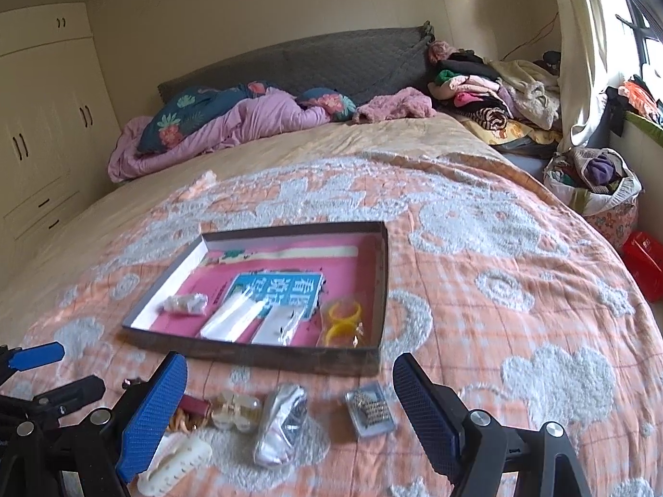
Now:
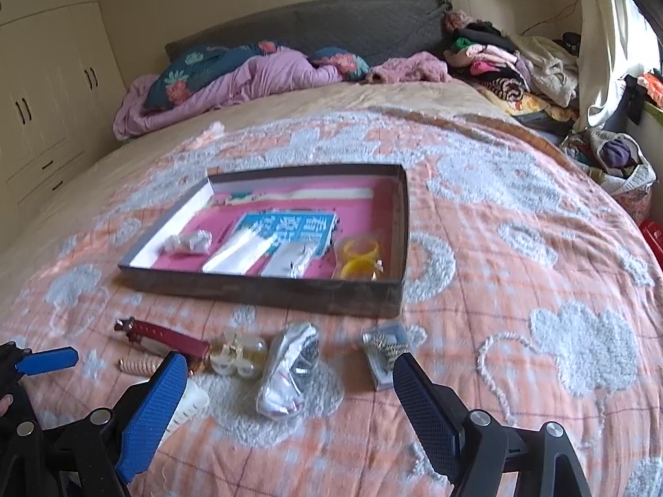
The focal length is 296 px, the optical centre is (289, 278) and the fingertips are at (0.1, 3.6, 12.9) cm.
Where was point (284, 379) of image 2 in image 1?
[277, 435]
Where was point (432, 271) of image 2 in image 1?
[411, 330]
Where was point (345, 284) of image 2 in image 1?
[329, 351]
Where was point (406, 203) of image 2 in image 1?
[388, 262]
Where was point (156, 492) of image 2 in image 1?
out of view
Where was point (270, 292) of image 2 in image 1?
[262, 356]
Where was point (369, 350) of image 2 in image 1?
[351, 407]
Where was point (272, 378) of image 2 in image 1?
[267, 434]
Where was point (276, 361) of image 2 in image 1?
[270, 419]
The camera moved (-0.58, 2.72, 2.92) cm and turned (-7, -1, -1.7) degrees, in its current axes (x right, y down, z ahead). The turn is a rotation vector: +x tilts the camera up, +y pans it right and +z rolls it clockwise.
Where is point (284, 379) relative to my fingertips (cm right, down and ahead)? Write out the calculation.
Match in image 1: (277, 435)
Lens distortion: too large to triangulate
Depth ≈ 18.8 cm
Right of the camera ≈ -0.3 cm
Down from the camera ≈ 6.7 cm
From the fingertips = (right, down, depth) − fingertips = (-0.3, 6.7, 18.8) − (0.1, 3.6, 12.9) = (-0.4, 3.1, 5.9) cm
Between the fingers? no
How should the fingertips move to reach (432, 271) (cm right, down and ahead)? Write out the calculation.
Match in image 1: (411, 330)
Lens distortion: too large to triangulate
Depth ≈ 24.7 cm
Right of the camera ≈ 13.0 cm
Down from the camera ≈ -0.6 cm
From the fingertips = (right, down, depth) − fingertips = (13.0, -0.6, 24.7) − (0.1, 3.6, 12.9) = (12.9, -4.2, 11.8) cm
Between the fingers? no
